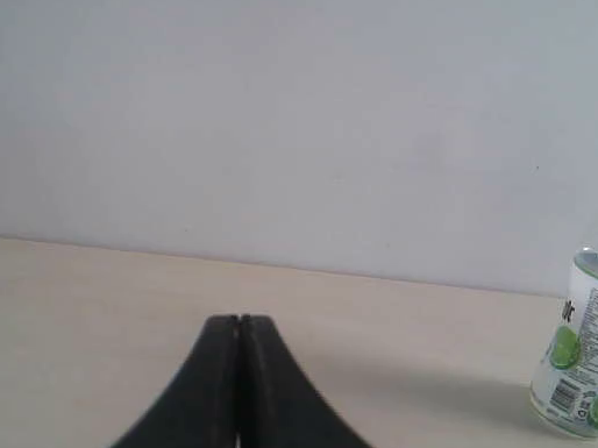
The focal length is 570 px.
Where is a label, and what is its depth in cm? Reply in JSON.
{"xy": [572, 379], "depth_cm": 48.0}
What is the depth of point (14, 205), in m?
0.69
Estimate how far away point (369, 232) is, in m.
0.71
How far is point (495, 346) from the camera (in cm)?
59.9
